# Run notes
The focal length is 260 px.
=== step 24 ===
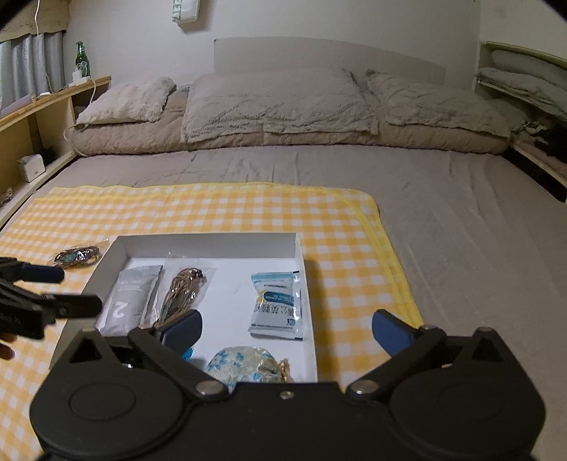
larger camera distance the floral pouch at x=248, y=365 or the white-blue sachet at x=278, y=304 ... the white-blue sachet
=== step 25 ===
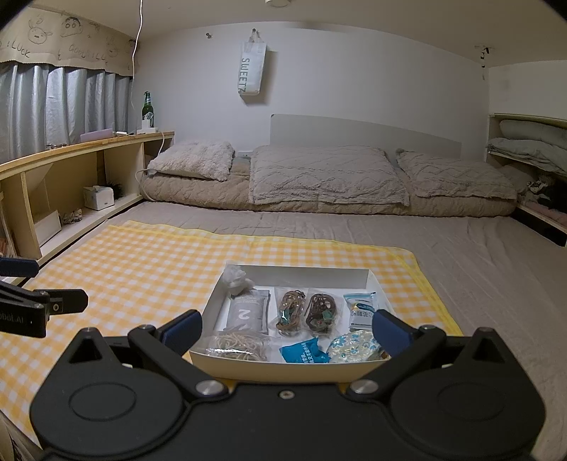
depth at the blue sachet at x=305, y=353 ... 37.0 centimeters
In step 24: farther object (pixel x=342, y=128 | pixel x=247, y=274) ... pixel x=342, y=128
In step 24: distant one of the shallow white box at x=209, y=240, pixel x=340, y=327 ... the shallow white box at x=209, y=240
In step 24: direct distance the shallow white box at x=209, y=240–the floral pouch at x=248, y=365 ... 22.9 centimeters
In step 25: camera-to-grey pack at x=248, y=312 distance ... 44.9 centimeters
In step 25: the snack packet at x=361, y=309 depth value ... 46.9 centimeters
